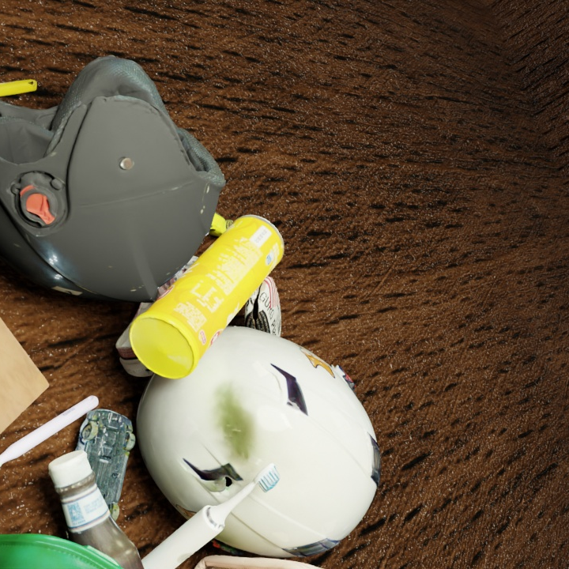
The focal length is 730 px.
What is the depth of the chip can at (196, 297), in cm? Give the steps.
Edges: (277, 230), (143, 364)
Real size across the line of sight ≈ 19.3 cm
Size in pixels = √((277 - 143)² + (364 - 230)²) = 190 px
Distance = focal length × real size / size in pixels = 730 × 19.3 / 190 = 74.2 cm
